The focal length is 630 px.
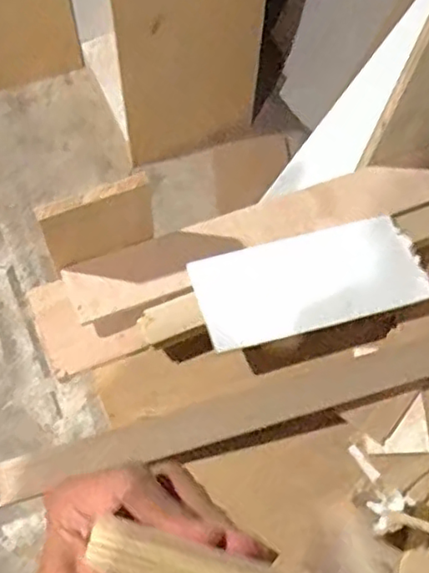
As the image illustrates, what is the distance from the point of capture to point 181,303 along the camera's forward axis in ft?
2.507

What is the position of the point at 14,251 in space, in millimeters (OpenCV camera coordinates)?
(-546, -94, 1712)

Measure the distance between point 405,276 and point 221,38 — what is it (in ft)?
3.178

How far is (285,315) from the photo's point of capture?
2.466ft

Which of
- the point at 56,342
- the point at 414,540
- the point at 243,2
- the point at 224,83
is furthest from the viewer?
the point at 224,83

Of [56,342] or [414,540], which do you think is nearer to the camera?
[414,540]

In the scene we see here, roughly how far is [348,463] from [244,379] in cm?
15.4

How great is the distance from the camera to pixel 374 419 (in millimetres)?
733

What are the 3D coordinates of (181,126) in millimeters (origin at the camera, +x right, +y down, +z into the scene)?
(-90, -434, 1724)

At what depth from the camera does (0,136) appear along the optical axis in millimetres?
1844

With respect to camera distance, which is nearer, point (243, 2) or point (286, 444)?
point (286, 444)

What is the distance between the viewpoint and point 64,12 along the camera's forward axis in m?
2.016

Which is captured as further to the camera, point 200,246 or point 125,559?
point 200,246

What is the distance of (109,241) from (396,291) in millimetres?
352

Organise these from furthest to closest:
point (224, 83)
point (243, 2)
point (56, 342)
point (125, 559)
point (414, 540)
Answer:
point (224, 83), point (243, 2), point (56, 342), point (414, 540), point (125, 559)

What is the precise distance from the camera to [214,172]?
1.834 metres

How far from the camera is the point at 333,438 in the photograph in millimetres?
717

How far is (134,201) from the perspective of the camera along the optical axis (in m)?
0.729

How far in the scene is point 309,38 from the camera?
1.860 m

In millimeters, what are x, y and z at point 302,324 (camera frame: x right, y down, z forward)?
(103, 45, 751)

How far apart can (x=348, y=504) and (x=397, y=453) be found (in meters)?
0.094

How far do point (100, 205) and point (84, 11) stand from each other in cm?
134.3

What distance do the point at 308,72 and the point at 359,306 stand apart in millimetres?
1260
